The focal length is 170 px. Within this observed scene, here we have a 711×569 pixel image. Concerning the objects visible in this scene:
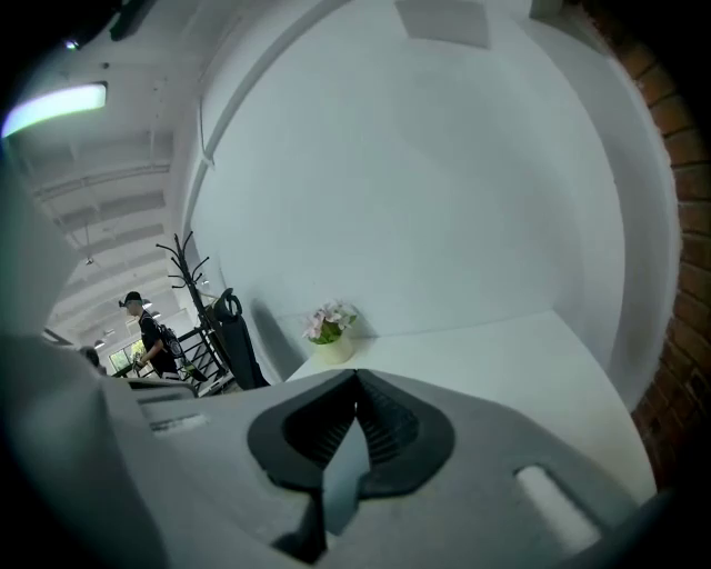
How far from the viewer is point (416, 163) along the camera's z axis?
0.379m

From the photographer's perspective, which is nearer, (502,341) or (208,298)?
(502,341)

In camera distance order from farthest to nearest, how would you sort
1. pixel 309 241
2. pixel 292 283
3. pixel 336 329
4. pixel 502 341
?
1. pixel 292 283
2. pixel 309 241
3. pixel 336 329
4. pixel 502 341

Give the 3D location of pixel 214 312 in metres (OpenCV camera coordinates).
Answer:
(-0.896, 0.184, 0.870)

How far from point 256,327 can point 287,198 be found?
96.4 cm

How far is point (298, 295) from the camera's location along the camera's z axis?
0.758 meters

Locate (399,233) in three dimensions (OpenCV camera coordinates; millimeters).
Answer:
(121, -143, 464)

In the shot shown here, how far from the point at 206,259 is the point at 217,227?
32.5cm

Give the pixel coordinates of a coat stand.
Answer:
[190,273]

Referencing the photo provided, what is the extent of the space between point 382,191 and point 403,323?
419 millimetres

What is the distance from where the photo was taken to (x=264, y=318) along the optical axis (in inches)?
39.47

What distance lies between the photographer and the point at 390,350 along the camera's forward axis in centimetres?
49.5

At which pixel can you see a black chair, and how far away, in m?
(238, 332), 0.757 m

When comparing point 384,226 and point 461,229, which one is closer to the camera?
point 461,229

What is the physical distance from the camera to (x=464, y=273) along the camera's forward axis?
1.343 ft

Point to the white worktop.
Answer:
[501,357]

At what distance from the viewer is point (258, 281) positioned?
91.0cm

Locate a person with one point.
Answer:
[146,340]

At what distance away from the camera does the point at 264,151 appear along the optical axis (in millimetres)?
600

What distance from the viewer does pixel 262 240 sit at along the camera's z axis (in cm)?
77.5

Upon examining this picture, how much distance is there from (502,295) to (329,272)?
565 mm
